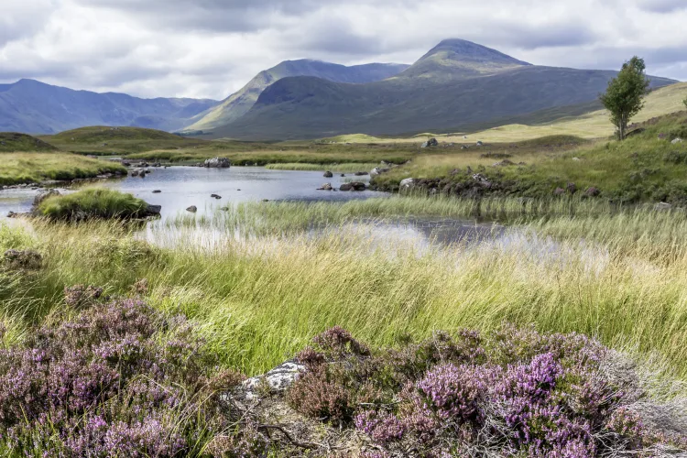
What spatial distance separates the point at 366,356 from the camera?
3891mm

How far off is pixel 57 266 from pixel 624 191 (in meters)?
28.4

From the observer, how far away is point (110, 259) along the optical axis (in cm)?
970

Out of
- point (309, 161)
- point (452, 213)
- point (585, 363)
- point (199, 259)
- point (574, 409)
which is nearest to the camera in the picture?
point (574, 409)

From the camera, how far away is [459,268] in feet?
29.2

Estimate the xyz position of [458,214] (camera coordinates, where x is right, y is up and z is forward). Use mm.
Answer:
(6696, 827, 25391)

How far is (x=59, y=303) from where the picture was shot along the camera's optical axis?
6.41 metres

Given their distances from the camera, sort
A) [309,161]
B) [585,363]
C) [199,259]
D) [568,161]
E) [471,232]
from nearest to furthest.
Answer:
1. [585,363]
2. [199,259]
3. [471,232]
4. [568,161]
5. [309,161]

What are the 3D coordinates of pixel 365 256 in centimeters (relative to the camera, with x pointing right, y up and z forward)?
(50, -62, 1007)

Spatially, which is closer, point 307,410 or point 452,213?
point 307,410

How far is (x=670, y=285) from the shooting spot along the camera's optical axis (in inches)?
288

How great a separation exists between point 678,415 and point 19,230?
1375 centimetres

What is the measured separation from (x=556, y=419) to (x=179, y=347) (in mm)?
2892

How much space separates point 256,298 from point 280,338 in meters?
2.11

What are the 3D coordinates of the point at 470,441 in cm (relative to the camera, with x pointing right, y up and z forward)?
(77, -130, 266)

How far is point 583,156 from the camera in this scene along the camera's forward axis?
1443 inches

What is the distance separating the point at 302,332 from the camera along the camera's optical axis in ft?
18.8

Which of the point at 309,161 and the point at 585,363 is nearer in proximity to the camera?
the point at 585,363

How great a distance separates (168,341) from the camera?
3.79 metres

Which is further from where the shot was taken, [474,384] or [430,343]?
[430,343]

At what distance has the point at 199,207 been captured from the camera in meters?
27.8

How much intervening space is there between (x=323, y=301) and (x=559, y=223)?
14.3m

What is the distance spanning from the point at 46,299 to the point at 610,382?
25.0 ft
